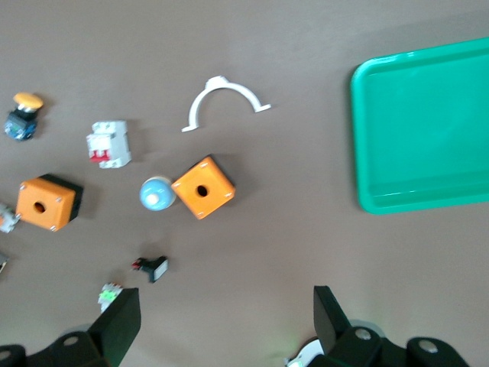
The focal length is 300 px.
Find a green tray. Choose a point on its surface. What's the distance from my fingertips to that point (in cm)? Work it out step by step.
Where the fingertips would meet: pixel (226, 292), depth ≈ 16.4 cm
Green tray: pixel (420, 102), depth ≈ 48.9 cm
Forward = object depth - fingertip depth = 48.9 - 16.4 = 32.5 cm
Right of the fingertips ≈ 30.1 cm
Down from the fingertips ≈ -19.6 cm
Total distance = sqrt(forward^2 + right^2 + down^2) = sqrt(32.5^2 + 30.1^2 + (-19.6)^2) = 48.4 cm
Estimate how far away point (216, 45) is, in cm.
48.1
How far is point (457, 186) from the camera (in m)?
0.524
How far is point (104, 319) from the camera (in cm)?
11.8
